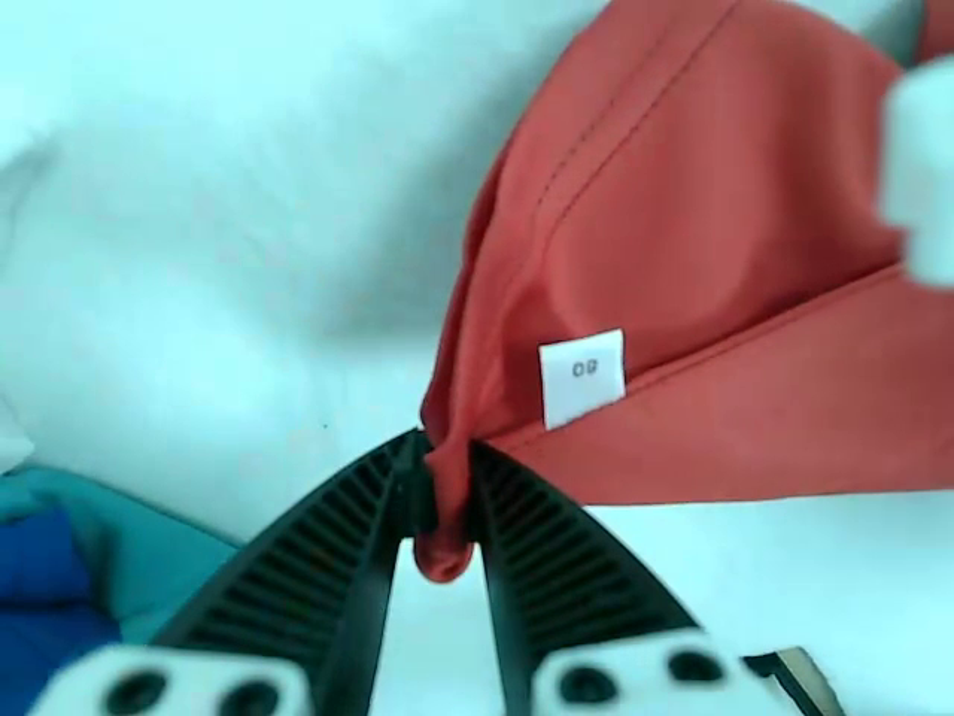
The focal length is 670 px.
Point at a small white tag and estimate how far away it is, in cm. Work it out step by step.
Position in the image: (580, 376)
Opposite edges: (543, 382), (623, 376)
Size in the image = √((623 - 543)² + (382 - 376)²) = 80 px
Real size ≈ 2.0 cm
Distance = focal length · real size / size in the image = 670 · 2.0 / 80 = 16.8 cm
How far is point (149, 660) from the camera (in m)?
0.074
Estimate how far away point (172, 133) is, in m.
0.146
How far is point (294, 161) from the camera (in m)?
0.150
